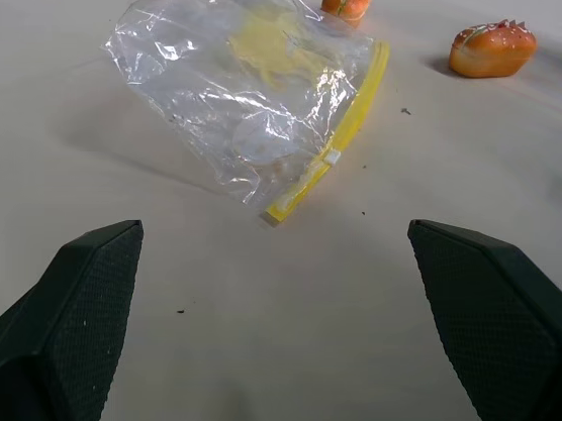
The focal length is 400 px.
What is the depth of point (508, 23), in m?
0.321
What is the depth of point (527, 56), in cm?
32.5
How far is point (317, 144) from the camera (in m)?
0.227
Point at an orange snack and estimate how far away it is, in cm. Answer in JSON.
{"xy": [493, 48], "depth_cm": 31.7}
